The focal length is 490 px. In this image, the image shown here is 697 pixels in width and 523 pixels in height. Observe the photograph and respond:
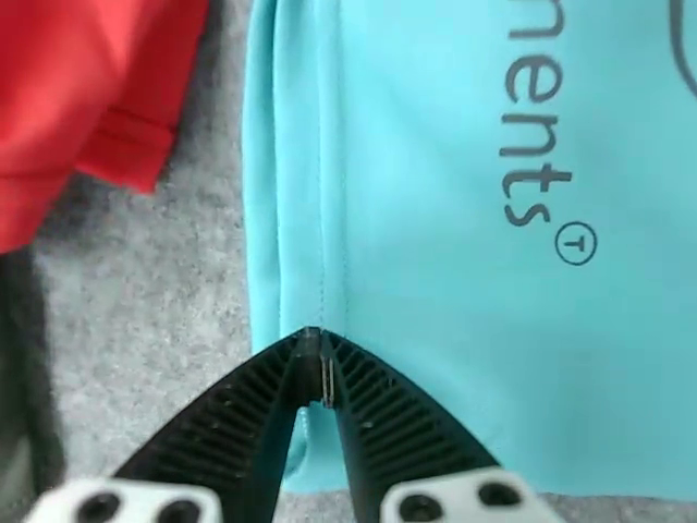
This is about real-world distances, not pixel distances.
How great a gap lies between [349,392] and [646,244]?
88 millimetres

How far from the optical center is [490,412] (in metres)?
0.137

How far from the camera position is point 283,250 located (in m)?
0.132

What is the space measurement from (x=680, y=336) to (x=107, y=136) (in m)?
0.155

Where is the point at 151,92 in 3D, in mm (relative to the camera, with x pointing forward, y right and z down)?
(121, -45, -40)

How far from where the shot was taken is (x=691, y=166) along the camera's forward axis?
0.414 ft

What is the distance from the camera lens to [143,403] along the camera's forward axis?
146 mm

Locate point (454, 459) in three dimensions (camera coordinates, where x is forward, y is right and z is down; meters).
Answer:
(0.086, 0.020, 0.035)

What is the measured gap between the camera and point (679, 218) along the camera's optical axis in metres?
0.128

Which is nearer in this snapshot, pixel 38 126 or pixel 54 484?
pixel 38 126

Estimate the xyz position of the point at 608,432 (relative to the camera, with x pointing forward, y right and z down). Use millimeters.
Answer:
(137, 75, 48)

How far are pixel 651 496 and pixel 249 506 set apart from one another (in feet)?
0.404

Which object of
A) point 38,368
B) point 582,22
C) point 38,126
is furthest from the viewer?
point 38,368

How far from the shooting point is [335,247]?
133 millimetres

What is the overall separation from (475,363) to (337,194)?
0.195 ft

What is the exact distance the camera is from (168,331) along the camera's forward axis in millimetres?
143

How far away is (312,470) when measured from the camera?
0.137m

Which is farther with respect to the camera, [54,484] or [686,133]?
[54,484]

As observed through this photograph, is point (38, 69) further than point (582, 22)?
No

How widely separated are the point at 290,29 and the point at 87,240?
7.9cm

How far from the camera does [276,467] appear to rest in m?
0.101

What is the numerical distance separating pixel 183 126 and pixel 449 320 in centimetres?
8.9

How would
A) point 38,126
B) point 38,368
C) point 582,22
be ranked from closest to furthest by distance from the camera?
point 38,126, point 582,22, point 38,368
